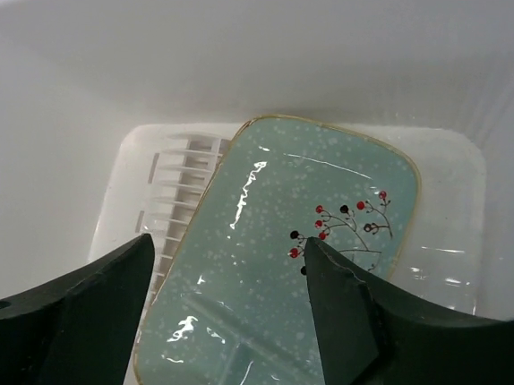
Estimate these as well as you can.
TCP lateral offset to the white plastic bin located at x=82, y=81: left: 12.1 cm
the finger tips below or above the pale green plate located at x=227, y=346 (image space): above
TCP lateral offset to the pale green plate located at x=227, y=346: left: 0.4 cm
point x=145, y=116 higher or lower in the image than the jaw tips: higher
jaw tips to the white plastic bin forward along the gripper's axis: 16.8 cm
